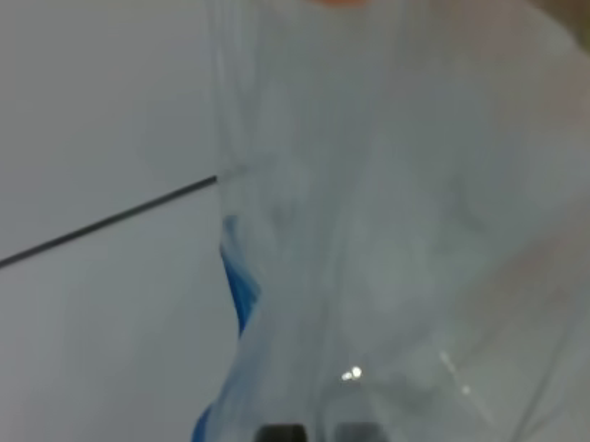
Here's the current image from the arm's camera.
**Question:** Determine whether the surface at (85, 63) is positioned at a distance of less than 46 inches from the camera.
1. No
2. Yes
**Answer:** 2

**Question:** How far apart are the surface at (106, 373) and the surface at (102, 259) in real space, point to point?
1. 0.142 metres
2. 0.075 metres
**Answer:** 2

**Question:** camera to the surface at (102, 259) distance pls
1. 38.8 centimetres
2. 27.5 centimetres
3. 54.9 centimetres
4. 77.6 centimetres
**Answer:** 3

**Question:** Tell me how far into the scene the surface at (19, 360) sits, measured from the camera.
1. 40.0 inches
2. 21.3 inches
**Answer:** 2

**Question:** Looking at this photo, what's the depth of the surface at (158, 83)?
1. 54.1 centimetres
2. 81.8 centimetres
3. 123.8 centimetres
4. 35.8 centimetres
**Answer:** 1

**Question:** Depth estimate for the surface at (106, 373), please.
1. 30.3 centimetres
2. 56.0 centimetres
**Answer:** 2

